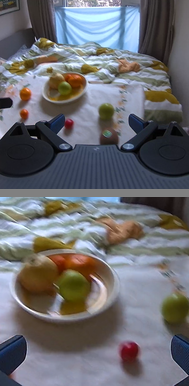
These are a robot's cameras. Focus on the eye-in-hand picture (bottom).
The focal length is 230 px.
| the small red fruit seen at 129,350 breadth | 28 mm |
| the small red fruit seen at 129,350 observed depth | 314 mm |
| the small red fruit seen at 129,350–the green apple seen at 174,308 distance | 115 mm |
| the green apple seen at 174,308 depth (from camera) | 370 mm |
